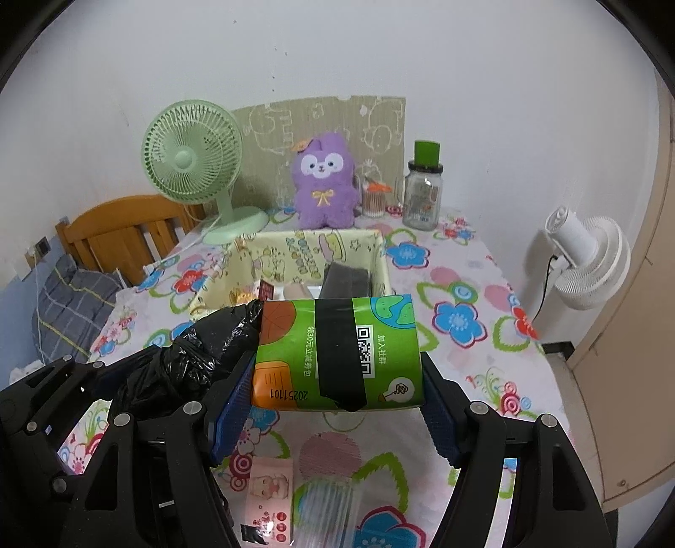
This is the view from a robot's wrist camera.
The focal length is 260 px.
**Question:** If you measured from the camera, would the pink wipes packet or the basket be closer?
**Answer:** The pink wipes packet.

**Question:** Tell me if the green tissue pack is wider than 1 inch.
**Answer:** Yes.

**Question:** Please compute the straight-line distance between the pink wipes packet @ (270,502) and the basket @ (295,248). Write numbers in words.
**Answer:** Twelve inches.

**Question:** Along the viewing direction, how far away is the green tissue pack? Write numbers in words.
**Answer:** Four inches.

